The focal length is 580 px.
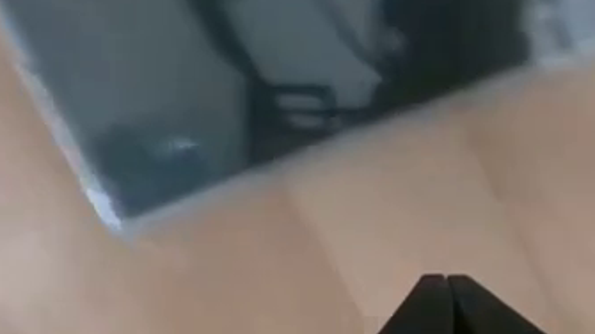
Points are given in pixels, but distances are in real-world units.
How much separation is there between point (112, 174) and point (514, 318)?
107 mm

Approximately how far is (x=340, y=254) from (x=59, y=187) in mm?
73

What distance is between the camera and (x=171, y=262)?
153 mm

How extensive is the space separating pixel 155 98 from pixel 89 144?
0.022m

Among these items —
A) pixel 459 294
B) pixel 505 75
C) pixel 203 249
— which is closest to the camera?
pixel 459 294

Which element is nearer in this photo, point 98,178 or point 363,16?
point 363,16

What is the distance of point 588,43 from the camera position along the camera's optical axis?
11.6 centimetres

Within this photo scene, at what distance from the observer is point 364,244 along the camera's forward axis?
0.139m

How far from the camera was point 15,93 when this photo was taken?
5.92 inches

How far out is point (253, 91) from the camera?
0.136m

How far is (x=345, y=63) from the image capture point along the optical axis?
129 mm

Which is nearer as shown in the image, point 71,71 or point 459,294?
point 459,294

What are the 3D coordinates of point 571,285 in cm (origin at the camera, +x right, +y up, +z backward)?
(6.7, -2.9, -12.9)

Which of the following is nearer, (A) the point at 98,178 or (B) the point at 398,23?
(B) the point at 398,23

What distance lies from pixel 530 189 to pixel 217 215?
0.251 feet

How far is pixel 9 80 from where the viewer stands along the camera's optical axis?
0.150m

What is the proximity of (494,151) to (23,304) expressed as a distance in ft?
0.434

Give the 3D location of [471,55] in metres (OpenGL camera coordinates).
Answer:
(0.038, 0.024, -0.122)

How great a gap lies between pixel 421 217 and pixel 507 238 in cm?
2.1

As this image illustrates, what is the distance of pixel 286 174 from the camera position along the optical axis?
139 mm

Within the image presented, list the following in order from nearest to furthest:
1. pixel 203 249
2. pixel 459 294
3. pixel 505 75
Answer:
pixel 459 294
pixel 505 75
pixel 203 249

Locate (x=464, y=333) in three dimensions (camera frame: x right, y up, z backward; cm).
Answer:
(2.4, -2.4, -7.9)

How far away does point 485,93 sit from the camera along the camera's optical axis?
124 millimetres
